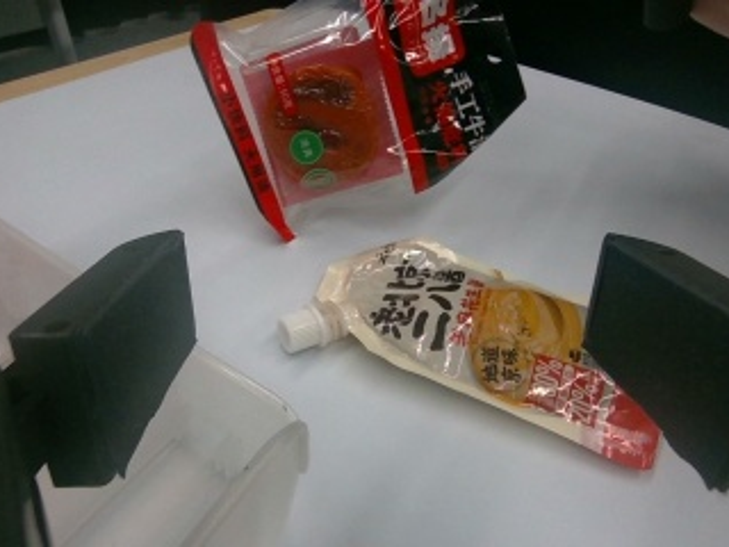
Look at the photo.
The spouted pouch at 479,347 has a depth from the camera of two hundred eighteen millimetres.
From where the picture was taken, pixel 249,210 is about two hundred ninety-six millimetres away.
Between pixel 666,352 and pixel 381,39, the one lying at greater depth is pixel 381,39.
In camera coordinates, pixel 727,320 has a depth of seventy-one millimetres.
